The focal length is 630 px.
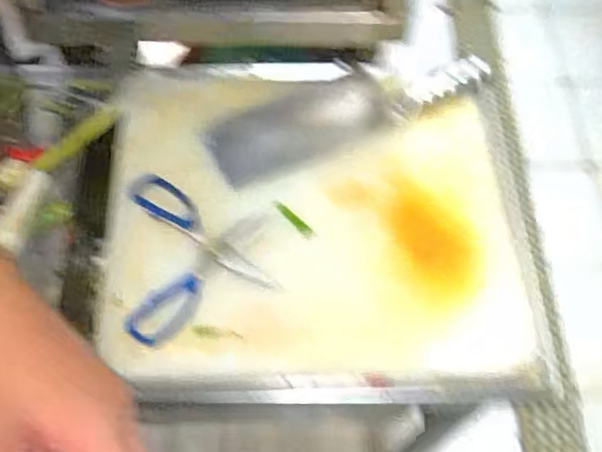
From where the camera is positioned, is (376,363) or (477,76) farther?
(477,76)

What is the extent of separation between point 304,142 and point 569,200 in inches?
45.81

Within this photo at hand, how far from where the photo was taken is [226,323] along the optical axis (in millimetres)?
567

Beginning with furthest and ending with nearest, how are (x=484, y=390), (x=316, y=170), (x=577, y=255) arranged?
(x=577, y=255) → (x=316, y=170) → (x=484, y=390)

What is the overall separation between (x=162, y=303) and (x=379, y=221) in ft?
0.74

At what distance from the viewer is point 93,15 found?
2.173 ft

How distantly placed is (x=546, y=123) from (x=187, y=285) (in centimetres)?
140.0

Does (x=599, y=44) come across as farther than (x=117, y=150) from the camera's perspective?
Yes

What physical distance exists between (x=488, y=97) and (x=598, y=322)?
101.7 cm

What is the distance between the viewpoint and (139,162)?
648mm

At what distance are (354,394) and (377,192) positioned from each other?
8.10 inches

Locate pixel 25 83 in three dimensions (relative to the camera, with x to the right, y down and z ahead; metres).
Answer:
(-0.319, -0.165, 0.718)

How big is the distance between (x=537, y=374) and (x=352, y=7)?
40.6cm

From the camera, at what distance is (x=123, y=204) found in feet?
2.07

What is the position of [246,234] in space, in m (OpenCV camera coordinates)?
(-0.053, 0.008, 0.617)

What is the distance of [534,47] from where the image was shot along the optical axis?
6.132 feet

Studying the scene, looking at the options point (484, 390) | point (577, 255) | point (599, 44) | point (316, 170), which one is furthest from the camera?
point (599, 44)

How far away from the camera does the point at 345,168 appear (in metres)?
0.66

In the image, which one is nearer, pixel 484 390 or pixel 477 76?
pixel 484 390

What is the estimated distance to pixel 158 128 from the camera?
68.1 cm

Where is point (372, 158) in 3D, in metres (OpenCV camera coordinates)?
(0.074, -0.071, 0.667)

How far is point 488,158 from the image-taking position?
65.3 centimetres

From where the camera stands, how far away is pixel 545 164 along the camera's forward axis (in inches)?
65.41
